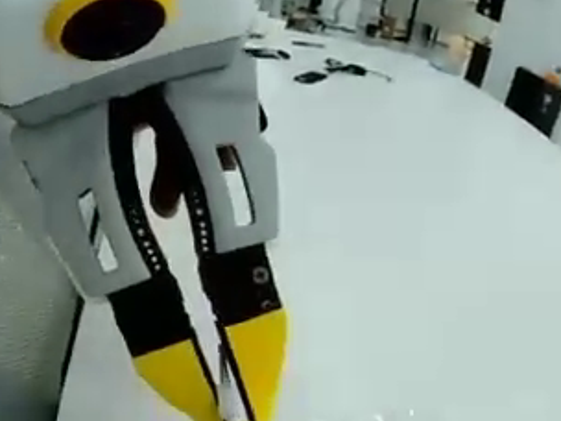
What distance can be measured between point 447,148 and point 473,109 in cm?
52.0

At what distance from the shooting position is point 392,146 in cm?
64.0

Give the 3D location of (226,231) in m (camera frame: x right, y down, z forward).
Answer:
(-0.019, 0.007, 0.134)

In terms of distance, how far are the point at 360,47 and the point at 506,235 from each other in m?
1.301

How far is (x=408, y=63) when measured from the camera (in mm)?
1513

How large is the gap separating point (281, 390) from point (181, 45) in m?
0.221

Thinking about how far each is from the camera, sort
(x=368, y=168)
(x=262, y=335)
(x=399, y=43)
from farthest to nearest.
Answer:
(x=399, y=43) → (x=368, y=168) → (x=262, y=335)

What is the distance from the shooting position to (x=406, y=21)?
17.884 feet

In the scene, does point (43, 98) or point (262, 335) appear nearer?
point (43, 98)

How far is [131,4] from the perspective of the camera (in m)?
0.077

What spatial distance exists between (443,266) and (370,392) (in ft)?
0.632

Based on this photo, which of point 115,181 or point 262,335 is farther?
point 262,335

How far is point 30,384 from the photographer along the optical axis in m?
0.195

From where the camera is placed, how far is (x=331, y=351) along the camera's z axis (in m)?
0.277

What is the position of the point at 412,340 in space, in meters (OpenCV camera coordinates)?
(0.113, 0.106, 0.302)

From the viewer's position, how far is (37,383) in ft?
0.660

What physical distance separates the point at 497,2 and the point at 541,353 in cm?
329.6

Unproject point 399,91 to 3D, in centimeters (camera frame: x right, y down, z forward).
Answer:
(33.3, -32.7, 101.2)

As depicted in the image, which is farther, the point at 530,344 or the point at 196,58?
the point at 530,344

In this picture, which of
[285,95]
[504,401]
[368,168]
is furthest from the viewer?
[285,95]

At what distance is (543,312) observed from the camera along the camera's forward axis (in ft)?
1.205

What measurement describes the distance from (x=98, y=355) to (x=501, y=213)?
0.568 metres

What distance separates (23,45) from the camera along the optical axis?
7.2cm
